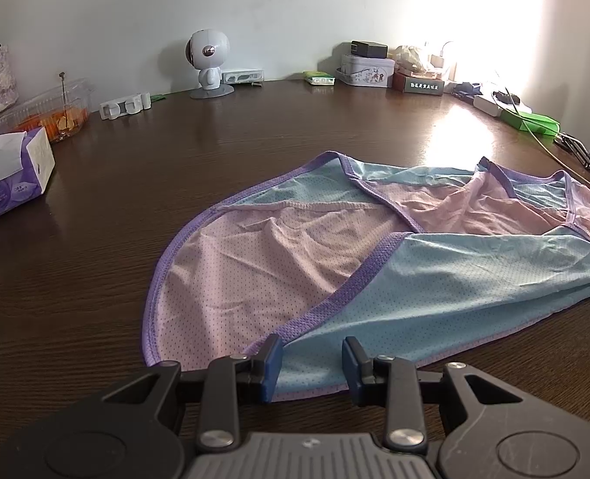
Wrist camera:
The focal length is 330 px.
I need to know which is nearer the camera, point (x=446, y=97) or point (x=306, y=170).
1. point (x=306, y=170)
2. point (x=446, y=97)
1.
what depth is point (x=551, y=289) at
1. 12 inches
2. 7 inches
2.
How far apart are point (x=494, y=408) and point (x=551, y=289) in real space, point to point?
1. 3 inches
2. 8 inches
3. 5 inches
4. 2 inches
2.
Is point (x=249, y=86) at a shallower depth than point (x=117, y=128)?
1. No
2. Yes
1.
